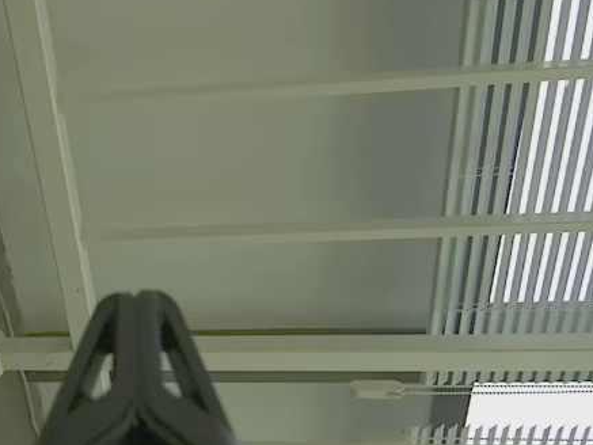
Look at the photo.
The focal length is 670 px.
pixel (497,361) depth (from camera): 99.4 cm
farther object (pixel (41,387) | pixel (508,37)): pixel (41,387)
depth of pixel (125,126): 102.2 cm
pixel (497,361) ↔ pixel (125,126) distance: 63.2 cm
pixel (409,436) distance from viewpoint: 114.9 cm
